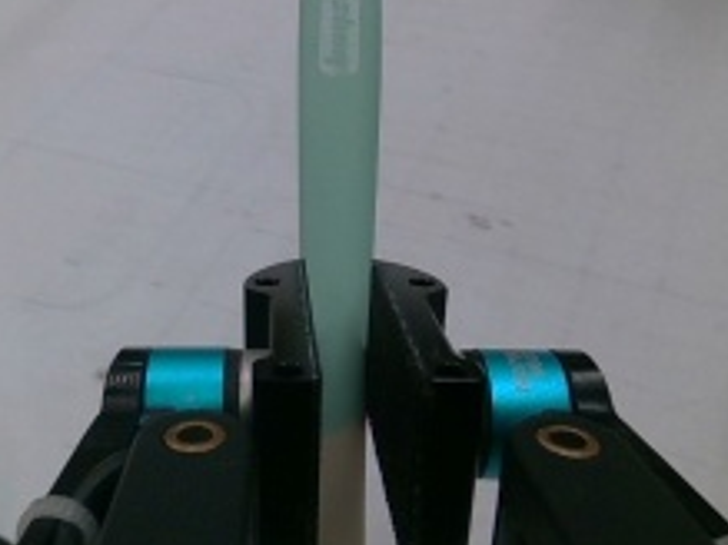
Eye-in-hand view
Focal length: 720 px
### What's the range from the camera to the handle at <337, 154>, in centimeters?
Around 10.3 cm.

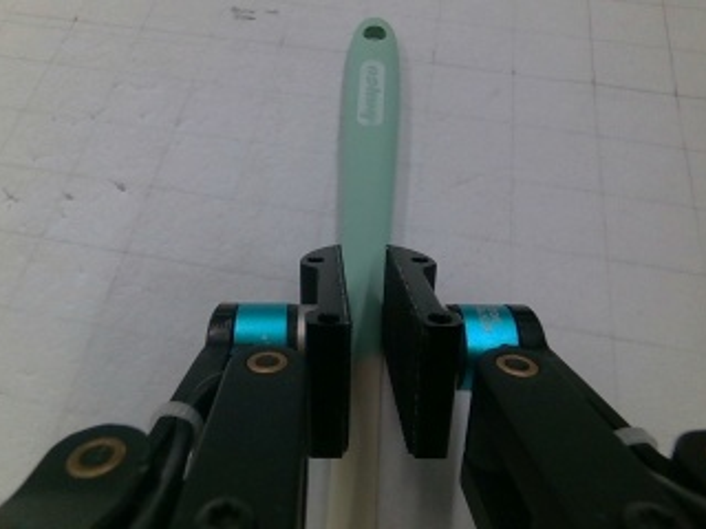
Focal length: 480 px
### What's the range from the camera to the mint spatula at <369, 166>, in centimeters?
Around 12.3 cm.

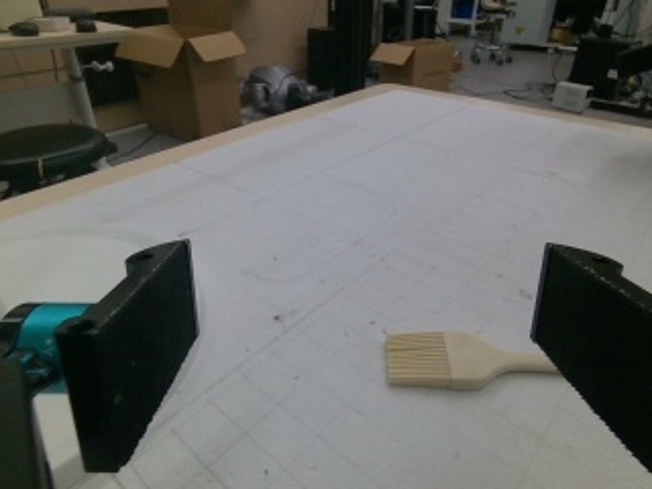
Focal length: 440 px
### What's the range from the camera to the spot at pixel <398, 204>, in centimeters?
Around 36.2 cm.

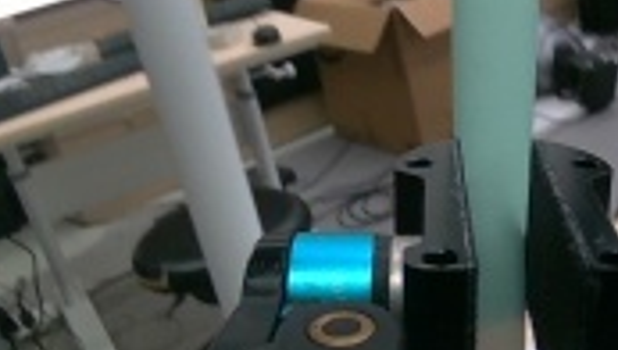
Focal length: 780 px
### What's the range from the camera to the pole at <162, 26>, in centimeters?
Around 22.4 cm.

